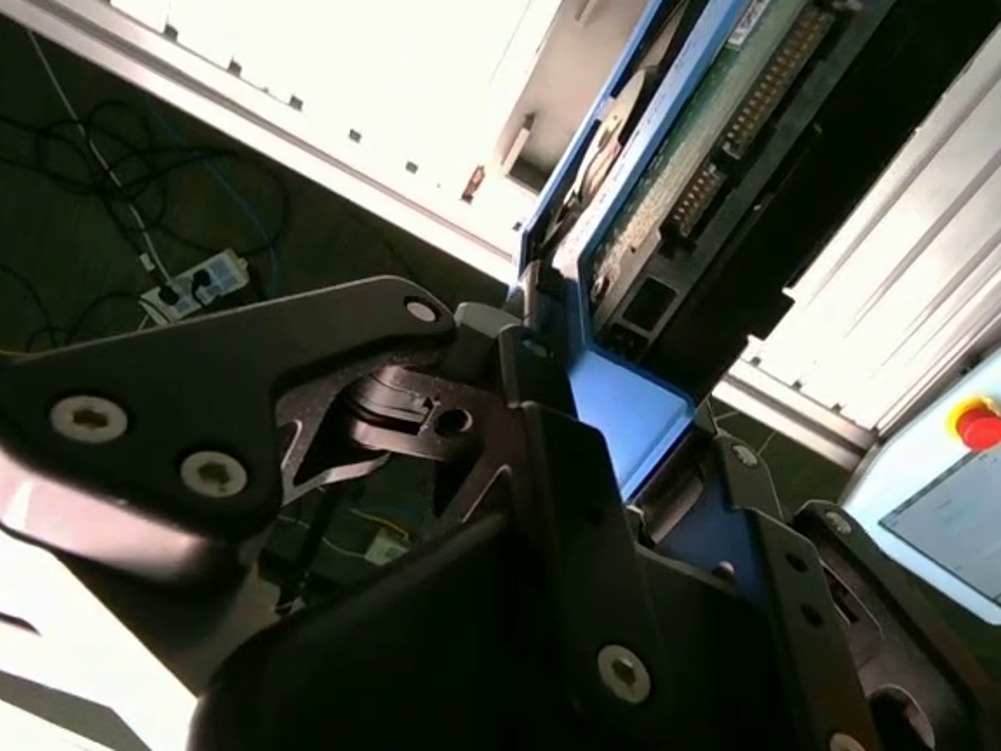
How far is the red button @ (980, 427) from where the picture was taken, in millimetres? 469 millimetres
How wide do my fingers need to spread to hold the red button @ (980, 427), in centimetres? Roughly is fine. 3 centimetres
